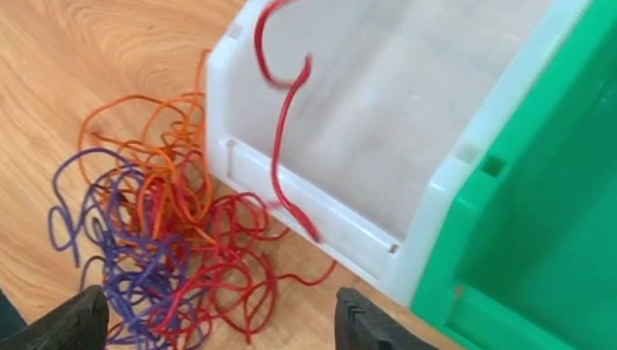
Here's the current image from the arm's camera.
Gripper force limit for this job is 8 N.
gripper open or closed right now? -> Open
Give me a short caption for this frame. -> Tangled colored strings beside plastic bins
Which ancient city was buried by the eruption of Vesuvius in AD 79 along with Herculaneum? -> Pompeii was buried along with Herculaneum in that eruption.
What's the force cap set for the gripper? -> 8 N
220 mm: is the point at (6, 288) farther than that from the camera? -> yes
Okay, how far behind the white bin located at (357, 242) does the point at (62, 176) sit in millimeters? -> approx. 113 mm
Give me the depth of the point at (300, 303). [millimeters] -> approx. 294 mm
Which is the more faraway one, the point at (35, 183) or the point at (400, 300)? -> the point at (35, 183)
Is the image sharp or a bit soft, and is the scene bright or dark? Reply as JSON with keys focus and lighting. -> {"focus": "a bit soft", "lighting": "bright"}
